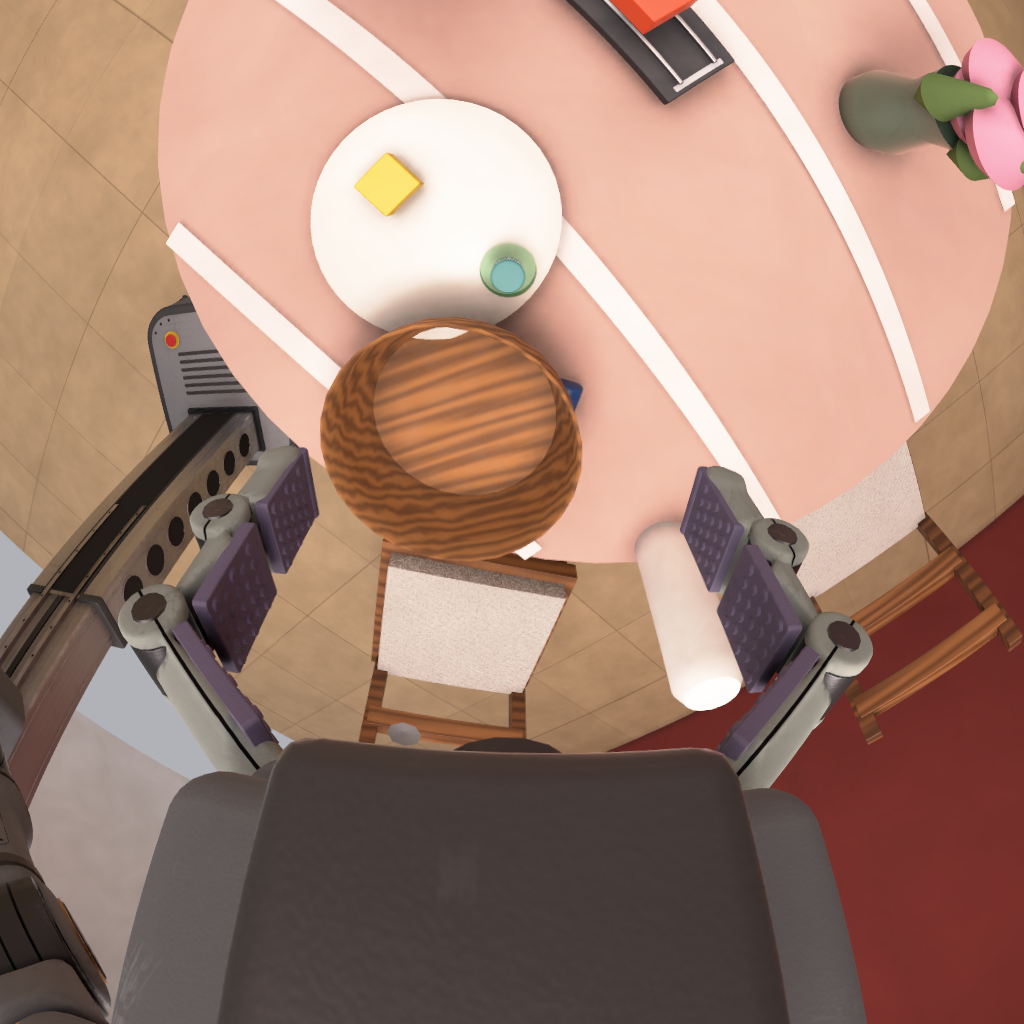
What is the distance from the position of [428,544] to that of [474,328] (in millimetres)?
283

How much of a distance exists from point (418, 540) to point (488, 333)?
0.28 m

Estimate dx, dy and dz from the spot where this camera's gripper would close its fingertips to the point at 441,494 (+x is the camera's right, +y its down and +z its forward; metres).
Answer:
(-0.093, -0.017, 0.549)

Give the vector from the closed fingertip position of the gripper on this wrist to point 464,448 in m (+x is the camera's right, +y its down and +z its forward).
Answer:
(-0.058, -0.075, 0.512)

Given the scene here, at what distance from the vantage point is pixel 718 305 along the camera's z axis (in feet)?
1.82

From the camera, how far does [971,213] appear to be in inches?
16.92

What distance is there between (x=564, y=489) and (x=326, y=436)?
0.906 ft

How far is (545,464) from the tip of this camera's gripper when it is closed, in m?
0.51

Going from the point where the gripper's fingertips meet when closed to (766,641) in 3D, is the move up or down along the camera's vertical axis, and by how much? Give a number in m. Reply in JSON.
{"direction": "down", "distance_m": 0.033}

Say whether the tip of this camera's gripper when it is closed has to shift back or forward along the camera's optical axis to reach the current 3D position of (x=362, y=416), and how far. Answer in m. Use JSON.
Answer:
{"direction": "forward", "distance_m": 0.474}

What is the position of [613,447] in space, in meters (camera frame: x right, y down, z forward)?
(0.136, -0.086, 0.674)

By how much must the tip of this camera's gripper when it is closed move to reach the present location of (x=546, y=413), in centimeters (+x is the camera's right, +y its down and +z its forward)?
(4.5, -11.3, 47.4)

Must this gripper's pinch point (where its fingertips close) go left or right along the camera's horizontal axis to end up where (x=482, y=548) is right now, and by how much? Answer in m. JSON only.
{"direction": "left", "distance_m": 0.033}

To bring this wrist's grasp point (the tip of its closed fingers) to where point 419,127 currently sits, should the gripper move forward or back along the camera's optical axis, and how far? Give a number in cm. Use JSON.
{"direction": "forward", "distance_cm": 27.8}

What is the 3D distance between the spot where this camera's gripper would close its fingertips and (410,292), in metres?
0.47

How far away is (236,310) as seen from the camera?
0.55m

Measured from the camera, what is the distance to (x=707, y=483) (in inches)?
5.05

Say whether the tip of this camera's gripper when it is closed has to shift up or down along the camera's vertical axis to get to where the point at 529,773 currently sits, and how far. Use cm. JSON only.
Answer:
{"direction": "down", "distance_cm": 2.3}

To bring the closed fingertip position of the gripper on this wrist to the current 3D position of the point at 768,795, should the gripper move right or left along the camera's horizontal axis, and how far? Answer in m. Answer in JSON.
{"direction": "right", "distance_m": 0.032}

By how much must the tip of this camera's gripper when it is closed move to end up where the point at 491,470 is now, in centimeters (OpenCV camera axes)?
(-2.4, -4.7, 52.7)
